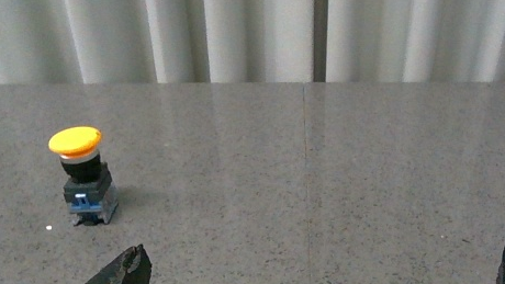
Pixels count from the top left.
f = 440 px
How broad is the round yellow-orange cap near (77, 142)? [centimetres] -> 3.9 cm
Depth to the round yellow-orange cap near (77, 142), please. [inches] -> 13.1 in
